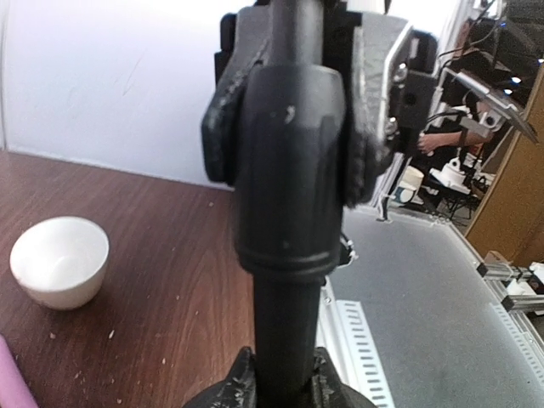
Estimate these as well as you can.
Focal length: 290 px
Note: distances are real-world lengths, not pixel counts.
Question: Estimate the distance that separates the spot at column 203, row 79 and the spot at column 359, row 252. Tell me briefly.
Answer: Roughly 45.4 cm.

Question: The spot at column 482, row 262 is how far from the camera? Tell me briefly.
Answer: Somewhere near 56.1 cm.

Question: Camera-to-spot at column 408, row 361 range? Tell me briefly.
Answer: About 31.2 cm from the camera.

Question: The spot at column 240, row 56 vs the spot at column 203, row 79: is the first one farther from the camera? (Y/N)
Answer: N.

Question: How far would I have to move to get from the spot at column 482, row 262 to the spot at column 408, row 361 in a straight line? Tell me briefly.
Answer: Around 41.2 cm.

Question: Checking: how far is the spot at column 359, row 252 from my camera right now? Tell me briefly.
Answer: It's about 49.9 cm away.

